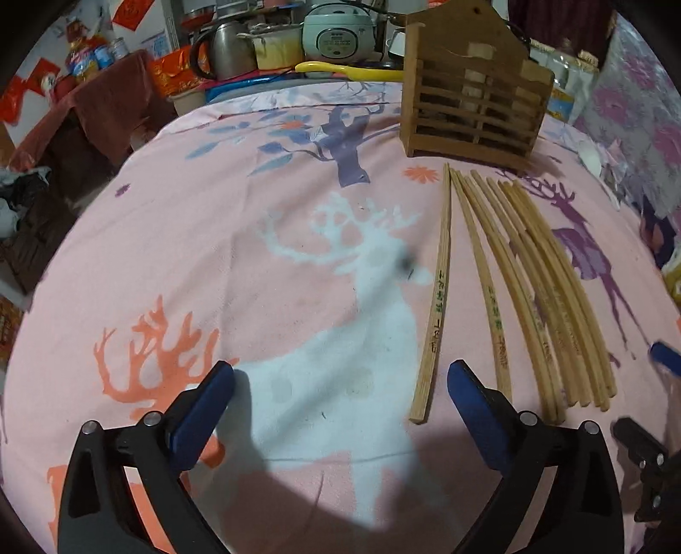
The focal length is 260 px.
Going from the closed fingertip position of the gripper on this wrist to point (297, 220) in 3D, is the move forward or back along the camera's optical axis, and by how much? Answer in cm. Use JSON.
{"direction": "forward", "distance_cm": 3.5}

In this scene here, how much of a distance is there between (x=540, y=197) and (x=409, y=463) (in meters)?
0.269

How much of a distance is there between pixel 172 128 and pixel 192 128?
0.065 meters

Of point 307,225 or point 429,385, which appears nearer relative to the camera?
point 429,385

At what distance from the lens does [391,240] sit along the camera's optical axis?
0.513ft

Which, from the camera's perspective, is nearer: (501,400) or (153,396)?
(501,400)

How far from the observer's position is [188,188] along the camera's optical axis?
0.196 metres

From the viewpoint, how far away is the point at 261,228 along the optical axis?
0.161 metres

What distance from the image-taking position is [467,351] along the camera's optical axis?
118mm

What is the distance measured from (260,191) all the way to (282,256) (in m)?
0.071

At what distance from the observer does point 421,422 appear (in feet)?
0.328

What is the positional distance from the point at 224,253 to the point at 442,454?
160mm

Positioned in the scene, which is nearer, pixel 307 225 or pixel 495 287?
pixel 495 287

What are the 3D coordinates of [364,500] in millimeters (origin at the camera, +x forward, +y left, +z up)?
(81, -9, -85)

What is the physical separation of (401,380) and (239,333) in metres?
0.080

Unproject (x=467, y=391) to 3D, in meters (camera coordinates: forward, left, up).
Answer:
(0.089, -0.049, -0.040)

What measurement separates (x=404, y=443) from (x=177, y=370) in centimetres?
11.3

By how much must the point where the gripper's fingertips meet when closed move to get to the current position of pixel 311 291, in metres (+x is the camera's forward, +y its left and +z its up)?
(0.005, 0.016, 0.034)

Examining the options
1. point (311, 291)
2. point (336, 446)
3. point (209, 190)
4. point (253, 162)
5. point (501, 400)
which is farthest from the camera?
point (253, 162)

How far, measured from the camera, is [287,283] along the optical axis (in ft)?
0.455

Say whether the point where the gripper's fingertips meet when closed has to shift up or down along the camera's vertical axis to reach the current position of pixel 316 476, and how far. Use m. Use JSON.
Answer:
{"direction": "down", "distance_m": 0.041}

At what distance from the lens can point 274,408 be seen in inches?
4.04

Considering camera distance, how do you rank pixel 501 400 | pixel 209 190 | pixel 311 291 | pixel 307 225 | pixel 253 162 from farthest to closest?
pixel 253 162, pixel 209 190, pixel 307 225, pixel 311 291, pixel 501 400

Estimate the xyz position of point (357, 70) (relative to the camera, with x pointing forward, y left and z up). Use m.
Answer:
(0.419, -0.033, 0.476)

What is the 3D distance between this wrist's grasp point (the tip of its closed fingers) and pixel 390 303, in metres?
0.038

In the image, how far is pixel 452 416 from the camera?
101 millimetres

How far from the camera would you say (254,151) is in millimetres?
223
